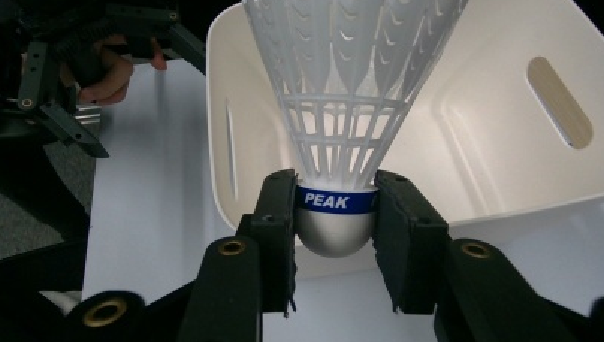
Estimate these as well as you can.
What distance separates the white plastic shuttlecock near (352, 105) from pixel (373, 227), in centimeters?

3.9 cm

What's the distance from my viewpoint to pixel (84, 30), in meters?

0.224 m

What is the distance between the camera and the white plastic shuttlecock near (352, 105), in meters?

0.068 m

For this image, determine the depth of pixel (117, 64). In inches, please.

11.3 in

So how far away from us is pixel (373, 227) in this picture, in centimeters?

9.1 cm

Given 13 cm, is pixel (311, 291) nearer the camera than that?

nope

